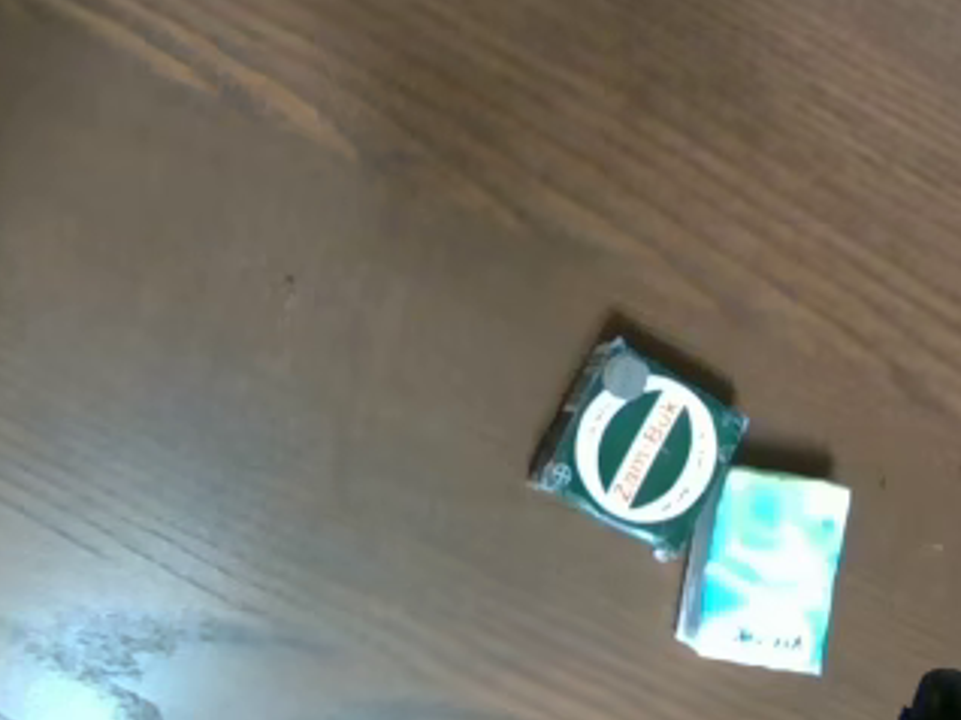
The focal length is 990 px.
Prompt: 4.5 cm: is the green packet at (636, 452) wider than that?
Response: yes

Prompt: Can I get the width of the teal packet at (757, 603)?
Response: ~5.5 cm

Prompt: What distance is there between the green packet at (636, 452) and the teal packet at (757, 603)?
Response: ~7.5 cm

